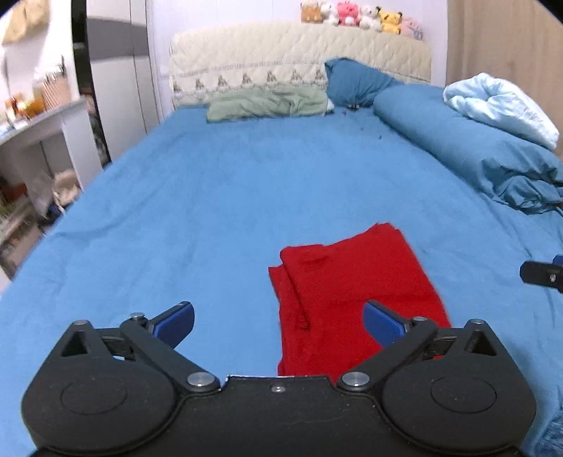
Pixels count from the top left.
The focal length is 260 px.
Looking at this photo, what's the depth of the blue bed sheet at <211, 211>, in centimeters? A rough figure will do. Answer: 52 centimeters.
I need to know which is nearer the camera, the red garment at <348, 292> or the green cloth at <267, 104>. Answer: The red garment.
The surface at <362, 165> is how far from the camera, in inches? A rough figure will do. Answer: 27 inches.
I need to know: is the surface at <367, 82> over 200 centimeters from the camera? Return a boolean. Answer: False
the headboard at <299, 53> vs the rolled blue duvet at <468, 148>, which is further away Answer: The headboard.
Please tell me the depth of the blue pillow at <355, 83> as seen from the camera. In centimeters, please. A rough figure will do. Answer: 130 centimeters.
